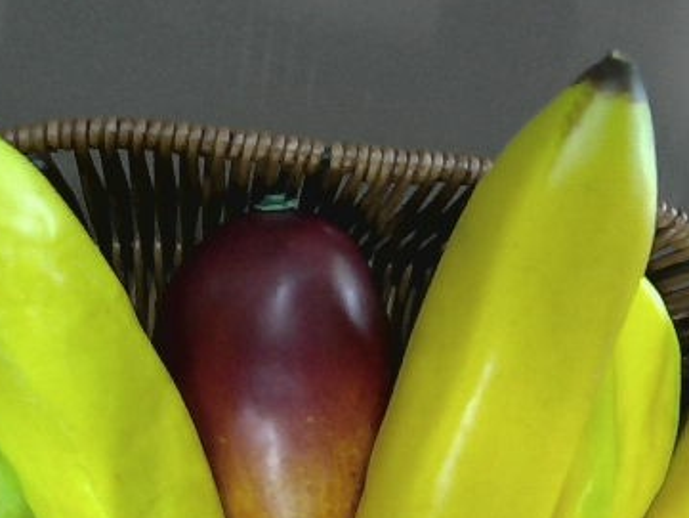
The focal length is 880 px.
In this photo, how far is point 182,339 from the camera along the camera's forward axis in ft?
0.684

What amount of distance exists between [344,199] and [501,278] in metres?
0.066

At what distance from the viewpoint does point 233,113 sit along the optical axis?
0.247 metres

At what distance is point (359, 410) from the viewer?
208mm

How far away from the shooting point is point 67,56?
9.27 inches

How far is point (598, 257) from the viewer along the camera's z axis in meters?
0.174

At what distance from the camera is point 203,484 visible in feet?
0.646

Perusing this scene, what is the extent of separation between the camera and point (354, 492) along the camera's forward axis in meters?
0.211

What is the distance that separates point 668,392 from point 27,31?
193 millimetres

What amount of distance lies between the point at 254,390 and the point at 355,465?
1.24 inches

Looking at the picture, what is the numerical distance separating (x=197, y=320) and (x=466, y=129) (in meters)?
0.101

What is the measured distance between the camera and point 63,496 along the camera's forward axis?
180mm

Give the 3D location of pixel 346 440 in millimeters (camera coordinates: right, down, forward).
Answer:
(0, 43, 207)

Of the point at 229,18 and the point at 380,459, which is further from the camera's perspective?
the point at 229,18

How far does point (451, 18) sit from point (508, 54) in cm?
1.9

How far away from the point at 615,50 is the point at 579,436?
0.407 feet

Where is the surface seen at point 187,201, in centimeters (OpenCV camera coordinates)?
(-4.1, -1.5, 22.8)

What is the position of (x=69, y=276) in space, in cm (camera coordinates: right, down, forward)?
(-5.3, 0.3, 16.7)

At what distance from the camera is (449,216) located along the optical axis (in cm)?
23.8

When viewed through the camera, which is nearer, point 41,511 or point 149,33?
point 41,511

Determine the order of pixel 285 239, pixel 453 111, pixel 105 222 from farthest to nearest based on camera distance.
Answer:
pixel 453 111, pixel 105 222, pixel 285 239

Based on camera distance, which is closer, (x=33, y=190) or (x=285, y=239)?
(x=33, y=190)

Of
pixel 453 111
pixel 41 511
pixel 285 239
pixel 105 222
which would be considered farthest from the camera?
pixel 453 111
